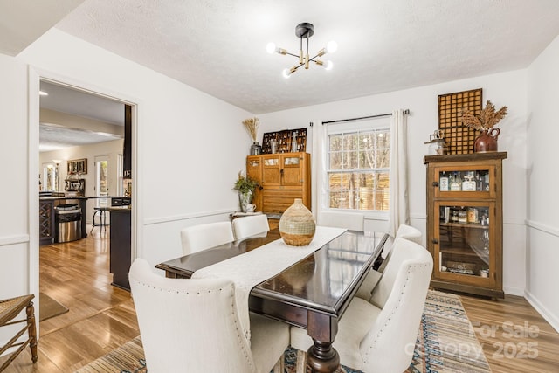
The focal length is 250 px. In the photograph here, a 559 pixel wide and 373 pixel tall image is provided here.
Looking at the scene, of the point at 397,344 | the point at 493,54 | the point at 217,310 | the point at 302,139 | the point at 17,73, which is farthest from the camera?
the point at 302,139

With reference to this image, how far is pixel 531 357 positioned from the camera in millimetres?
1864

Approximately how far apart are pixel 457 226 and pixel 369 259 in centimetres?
201

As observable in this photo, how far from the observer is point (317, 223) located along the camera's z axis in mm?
3611

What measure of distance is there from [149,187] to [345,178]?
9.01 feet

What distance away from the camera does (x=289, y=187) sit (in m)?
4.03

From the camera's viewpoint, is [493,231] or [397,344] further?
[493,231]

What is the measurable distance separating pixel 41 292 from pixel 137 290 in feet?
10.2

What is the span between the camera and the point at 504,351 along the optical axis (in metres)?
1.93

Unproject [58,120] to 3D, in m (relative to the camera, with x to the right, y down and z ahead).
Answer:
(-4.34, -1.28, 4.97)

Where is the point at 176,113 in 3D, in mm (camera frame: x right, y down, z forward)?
(-1288, -910, 3184)

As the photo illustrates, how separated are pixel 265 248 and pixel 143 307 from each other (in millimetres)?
1055

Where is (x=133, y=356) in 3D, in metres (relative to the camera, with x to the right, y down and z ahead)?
(-1.07, 1.24, 1.85)

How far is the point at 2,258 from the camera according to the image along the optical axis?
1889 millimetres

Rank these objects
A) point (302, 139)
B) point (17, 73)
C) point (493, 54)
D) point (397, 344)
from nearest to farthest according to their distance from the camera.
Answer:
point (397, 344) → point (17, 73) → point (493, 54) → point (302, 139)

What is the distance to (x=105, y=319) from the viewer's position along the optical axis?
236 cm

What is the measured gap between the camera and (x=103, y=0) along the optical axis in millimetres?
1777

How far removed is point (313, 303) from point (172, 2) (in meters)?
2.14

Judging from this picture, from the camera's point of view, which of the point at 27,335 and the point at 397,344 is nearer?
the point at 397,344

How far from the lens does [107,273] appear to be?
11.6 feet

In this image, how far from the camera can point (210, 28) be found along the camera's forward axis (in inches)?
82.4

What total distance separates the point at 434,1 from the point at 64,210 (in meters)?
6.92

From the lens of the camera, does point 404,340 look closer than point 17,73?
Yes
